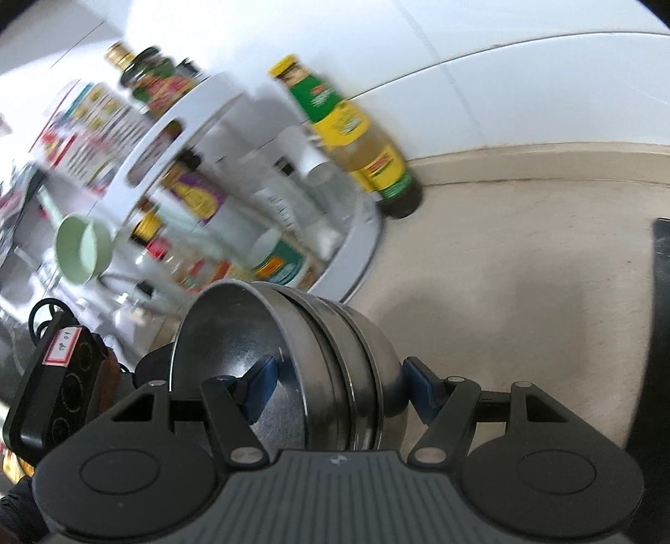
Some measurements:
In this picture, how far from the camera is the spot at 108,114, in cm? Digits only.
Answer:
20.0
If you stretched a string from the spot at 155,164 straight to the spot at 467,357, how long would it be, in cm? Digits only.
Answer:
35.7
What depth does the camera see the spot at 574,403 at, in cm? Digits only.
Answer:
17.5
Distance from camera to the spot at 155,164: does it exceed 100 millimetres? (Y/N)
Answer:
Y
